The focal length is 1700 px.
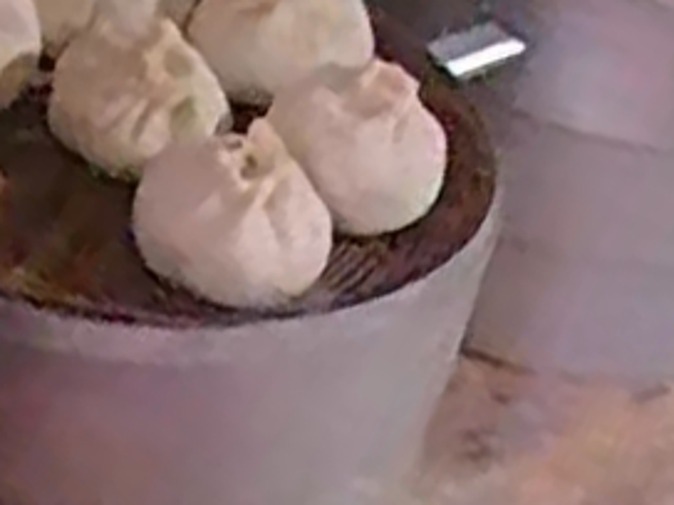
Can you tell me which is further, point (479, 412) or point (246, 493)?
point (479, 412)

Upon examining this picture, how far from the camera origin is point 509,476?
34.79 inches

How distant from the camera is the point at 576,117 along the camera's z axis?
0.90m

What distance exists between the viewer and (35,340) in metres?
0.56

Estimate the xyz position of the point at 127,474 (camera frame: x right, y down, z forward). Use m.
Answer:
(-0.072, 0.076, 0.579)

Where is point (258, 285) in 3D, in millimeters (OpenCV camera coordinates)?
(-27, 12, 586)

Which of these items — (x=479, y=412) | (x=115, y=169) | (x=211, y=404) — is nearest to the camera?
(x=211, y=404)

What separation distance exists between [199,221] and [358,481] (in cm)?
11.8

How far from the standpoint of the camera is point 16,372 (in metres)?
0.56

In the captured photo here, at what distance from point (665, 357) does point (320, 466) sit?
1.365 ft

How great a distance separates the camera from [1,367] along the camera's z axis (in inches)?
22.28

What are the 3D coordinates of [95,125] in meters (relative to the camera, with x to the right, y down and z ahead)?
(-0.091, -0.048, 0.640)

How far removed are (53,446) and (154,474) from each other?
3.6cm

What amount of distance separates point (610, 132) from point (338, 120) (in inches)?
10.98

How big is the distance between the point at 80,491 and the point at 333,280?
0.428 ft

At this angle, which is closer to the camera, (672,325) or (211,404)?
(211,404)

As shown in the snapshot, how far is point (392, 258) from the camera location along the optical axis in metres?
0.65

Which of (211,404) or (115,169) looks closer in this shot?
(211,404)

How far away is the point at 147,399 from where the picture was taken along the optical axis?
56.2 cm

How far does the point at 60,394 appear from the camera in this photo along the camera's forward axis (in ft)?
1.84

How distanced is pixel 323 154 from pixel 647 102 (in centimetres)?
27.8

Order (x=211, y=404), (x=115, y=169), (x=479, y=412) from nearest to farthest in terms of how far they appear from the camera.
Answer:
1. (x=211, y=404)
2. (x=115, y=169)
3. (x=479, y=412)

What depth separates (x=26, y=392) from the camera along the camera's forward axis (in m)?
0.56
